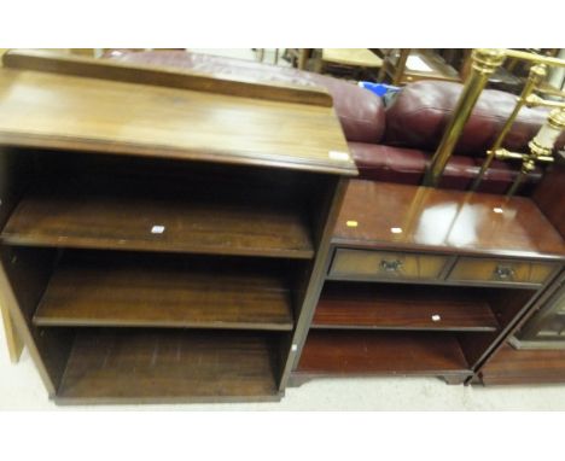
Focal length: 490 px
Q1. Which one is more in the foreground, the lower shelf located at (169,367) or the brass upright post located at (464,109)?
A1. the brass upright post

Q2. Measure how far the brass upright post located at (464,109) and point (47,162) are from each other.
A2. 1.35 m

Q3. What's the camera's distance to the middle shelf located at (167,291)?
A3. 1.66 m

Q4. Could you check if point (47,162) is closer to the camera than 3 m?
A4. yes

